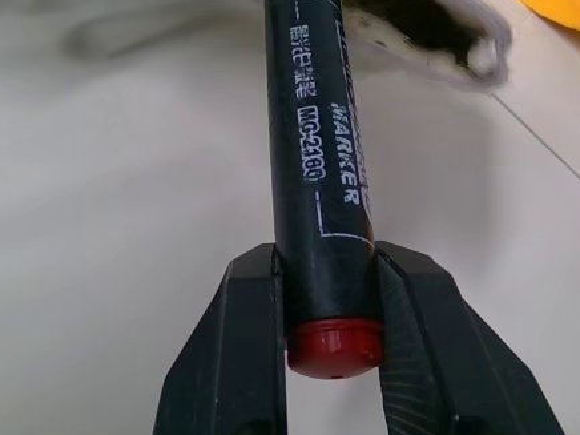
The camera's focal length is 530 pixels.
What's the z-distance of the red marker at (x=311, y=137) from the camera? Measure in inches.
About 4.0 in.
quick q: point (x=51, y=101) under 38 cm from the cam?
Yes.
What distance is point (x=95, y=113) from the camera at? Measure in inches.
About 7.7 in.
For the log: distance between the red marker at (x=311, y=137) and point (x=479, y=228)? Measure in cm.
About 14.6 cm.
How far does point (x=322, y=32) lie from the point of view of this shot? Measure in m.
About 0.114 m.
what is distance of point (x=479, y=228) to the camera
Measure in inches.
About 8.8 in.
